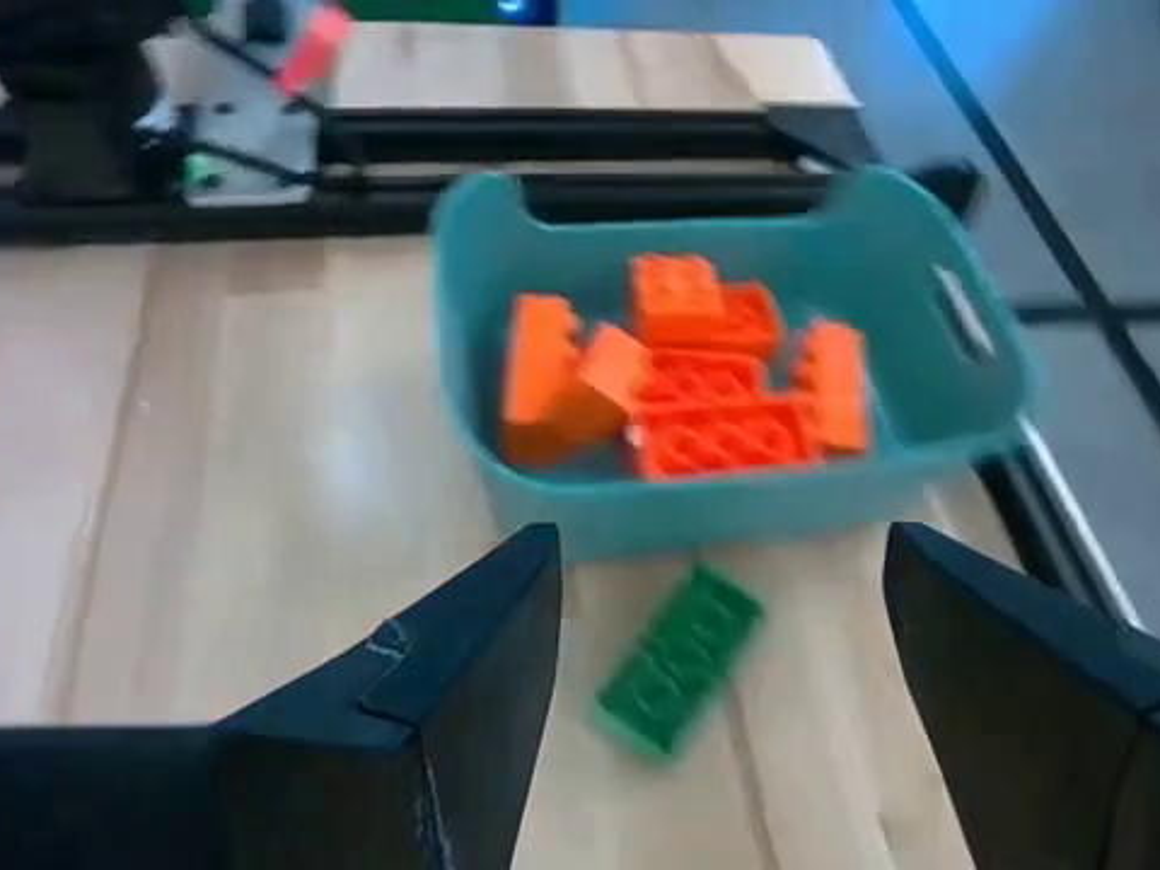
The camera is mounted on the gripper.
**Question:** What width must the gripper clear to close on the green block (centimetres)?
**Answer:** 3.3

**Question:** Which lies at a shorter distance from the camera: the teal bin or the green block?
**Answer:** green block

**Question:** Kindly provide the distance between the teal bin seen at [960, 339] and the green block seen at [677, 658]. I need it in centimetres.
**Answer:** 17.0

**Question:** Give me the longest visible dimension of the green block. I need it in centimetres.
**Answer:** 6.6

